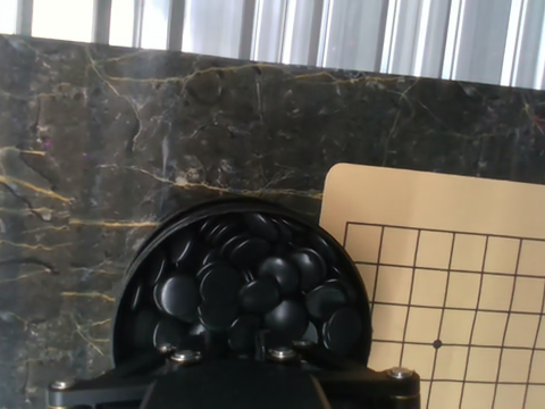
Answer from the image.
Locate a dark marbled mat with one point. (47, 170)
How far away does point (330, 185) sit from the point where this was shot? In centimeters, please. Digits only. 30.5
